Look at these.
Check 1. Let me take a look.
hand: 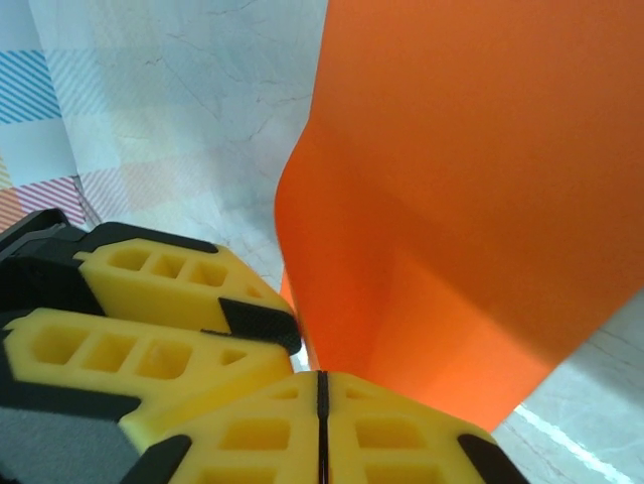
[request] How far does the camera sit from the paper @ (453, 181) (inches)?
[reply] 3.8
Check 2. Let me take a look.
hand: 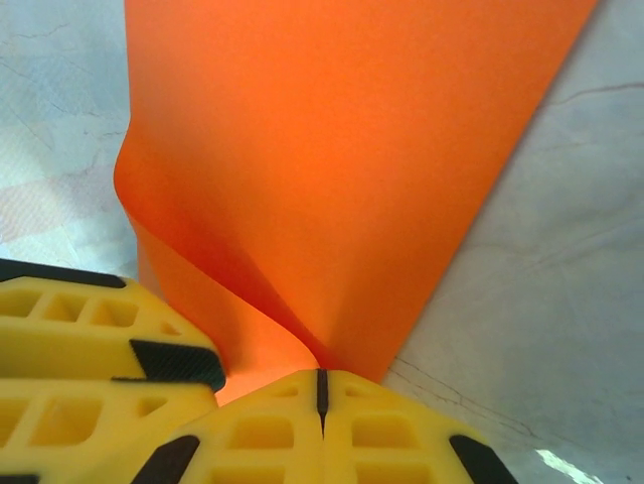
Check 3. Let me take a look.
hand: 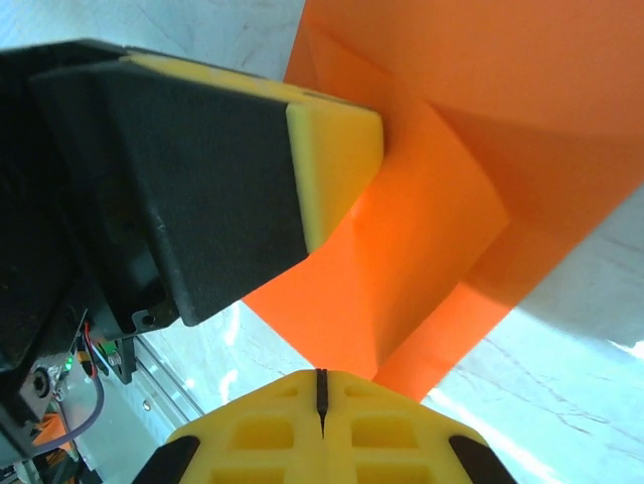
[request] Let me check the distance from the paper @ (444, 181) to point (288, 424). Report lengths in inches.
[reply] 2.8
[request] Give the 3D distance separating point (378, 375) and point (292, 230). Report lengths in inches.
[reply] 3.1
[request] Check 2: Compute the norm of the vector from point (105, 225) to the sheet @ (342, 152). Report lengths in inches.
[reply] 4.9
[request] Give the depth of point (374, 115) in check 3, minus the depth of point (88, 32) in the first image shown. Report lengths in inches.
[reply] -7.4
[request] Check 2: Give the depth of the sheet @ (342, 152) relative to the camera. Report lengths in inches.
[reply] 2.9
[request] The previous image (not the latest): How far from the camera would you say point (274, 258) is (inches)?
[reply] 3.7
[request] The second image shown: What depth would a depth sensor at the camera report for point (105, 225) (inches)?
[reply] 6.2
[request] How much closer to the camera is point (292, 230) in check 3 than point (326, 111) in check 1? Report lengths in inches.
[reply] 1.3
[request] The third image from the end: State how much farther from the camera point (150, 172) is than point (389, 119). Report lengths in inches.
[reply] 7.1
